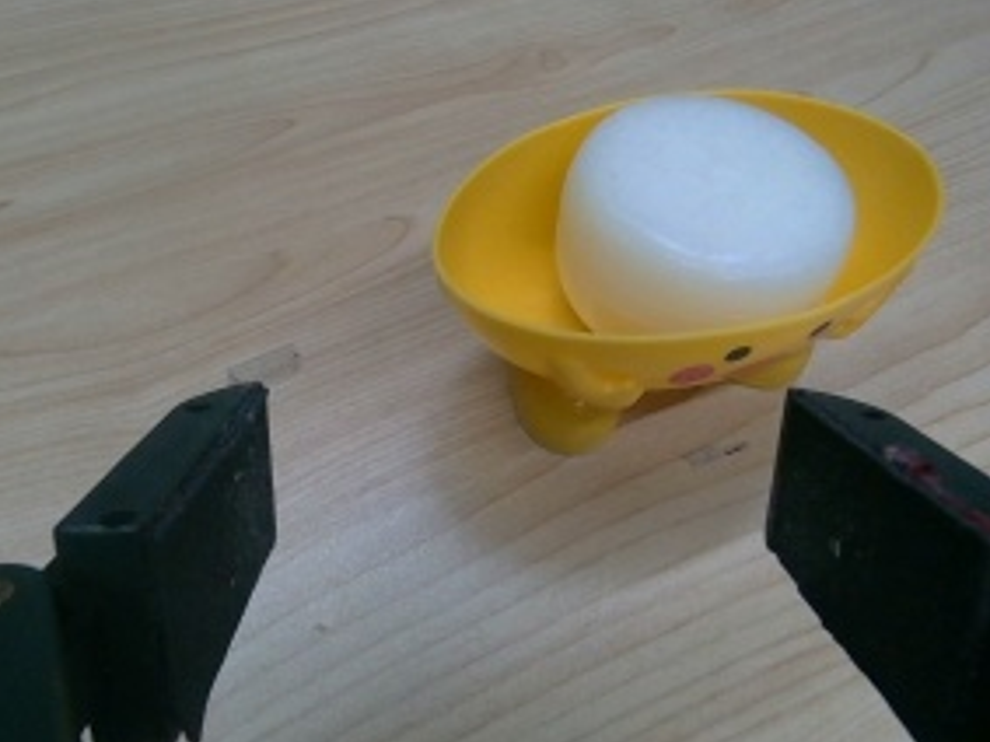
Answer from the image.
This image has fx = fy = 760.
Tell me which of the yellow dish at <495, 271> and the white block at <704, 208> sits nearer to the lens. white block
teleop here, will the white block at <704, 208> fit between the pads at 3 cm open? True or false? False
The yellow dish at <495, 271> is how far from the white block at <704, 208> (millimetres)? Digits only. 51
